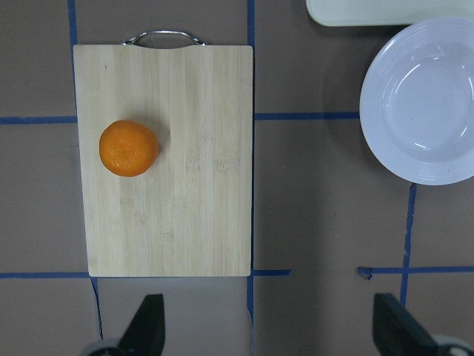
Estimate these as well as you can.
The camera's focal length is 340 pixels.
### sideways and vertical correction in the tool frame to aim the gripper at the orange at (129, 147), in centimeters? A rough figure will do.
Move the gripper 15 centimeters to the left and 7 centimeters up.

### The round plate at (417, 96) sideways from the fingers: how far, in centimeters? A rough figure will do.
24 centimeters to the right, more or less.

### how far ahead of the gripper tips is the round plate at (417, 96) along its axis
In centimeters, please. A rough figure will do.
34 centimeters in the pointing direction.

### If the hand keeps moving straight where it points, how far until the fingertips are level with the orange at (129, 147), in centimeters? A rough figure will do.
Approx. 26 centimeters.

